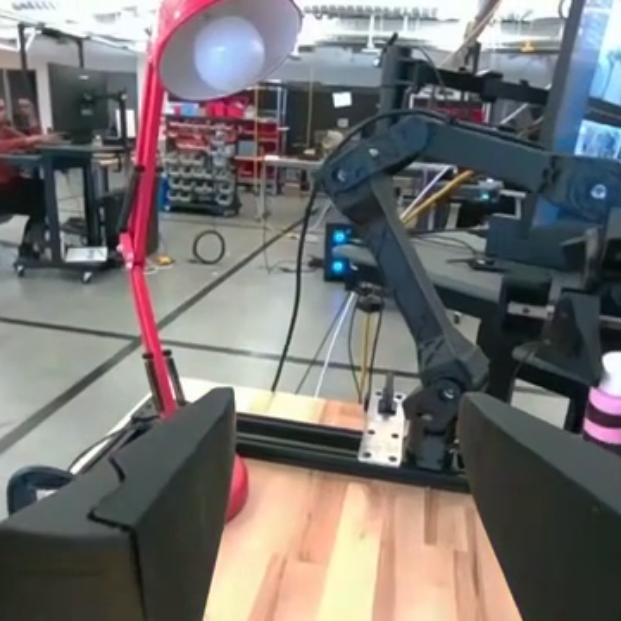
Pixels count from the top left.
How far is the pink paint bottle in front of your fingers, counting only the direction they point? [centimeters] Format: JSON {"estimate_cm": 26.4}
I need to center on the pink paint bottle. Shift left or right? Format: JSON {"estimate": "right"}
How far past the fingertips, in the pointing direction, is the red desk lamp? [centimeters] Format: JSON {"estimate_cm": 38.0}
Is the red desk lamp sitting left or right of the fingertips? Format: JSON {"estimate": "left"}
For the red desk lamp, give the up-or-down offset from the gripper's boresight in the wrist image. [centimeters] Format: JSON Use signs: + is up. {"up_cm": 10.9}
